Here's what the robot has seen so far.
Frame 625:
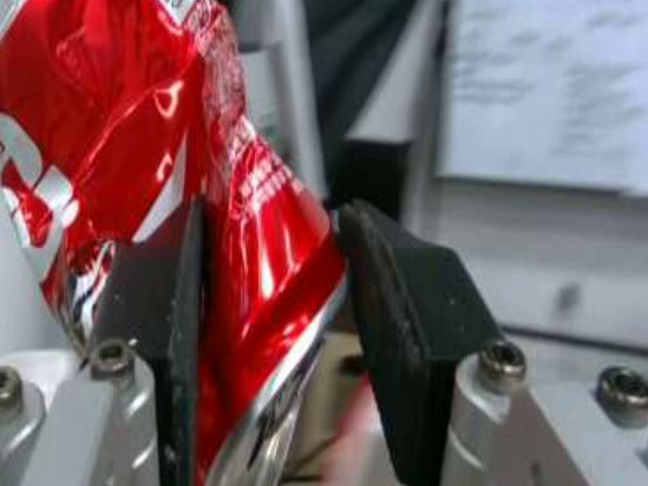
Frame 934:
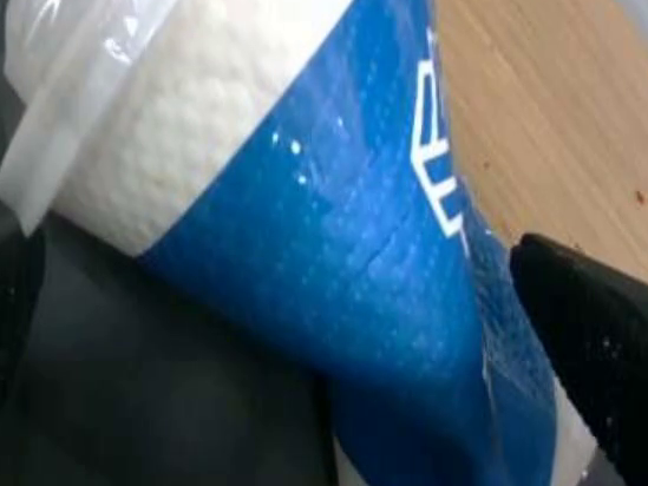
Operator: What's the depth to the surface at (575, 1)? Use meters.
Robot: 0.3
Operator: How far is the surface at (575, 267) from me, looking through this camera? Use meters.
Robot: 0.1
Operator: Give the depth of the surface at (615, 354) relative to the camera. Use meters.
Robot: 0.1
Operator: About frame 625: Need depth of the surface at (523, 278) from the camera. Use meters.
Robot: 2.6
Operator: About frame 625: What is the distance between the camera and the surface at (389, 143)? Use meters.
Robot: 2.5
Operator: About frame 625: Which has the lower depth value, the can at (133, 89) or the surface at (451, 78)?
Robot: can at (133, 89)
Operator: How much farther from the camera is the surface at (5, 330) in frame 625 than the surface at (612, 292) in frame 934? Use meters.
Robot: 0.6
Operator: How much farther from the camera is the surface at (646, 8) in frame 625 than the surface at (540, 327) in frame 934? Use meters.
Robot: 2.1
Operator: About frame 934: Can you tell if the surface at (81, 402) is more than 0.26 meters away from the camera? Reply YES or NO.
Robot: NO
